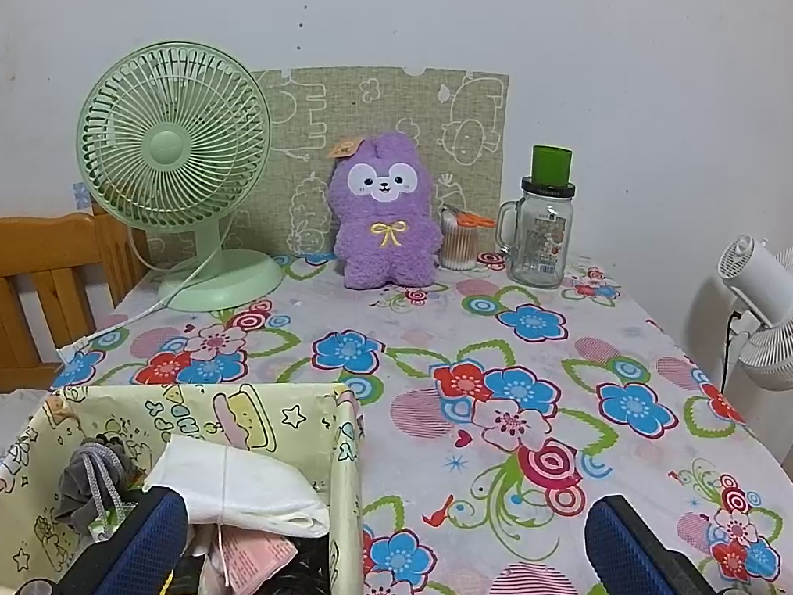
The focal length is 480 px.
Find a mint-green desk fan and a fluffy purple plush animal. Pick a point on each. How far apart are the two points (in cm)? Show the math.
Mint-green desk fan: at (176, 123), depth ≈ 41.7 cm
Fluffy purple plush animal: at (388, 239), depth ≈ 59.5 cm
Offset across the image ≈ 23.6 cm
Depth offset = 59.5 − 41.7 = 17.8 cm
Total distance = √(offset across the image² + depth offset²) = √(23.6² + 17.8²) = 29.6 cm
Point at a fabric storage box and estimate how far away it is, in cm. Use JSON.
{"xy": [11, 543], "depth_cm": 18.5}
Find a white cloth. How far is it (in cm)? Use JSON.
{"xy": [237, 486], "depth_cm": 22.7}
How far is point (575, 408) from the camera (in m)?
0.41
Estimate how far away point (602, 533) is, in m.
0.10
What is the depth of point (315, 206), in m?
0.71
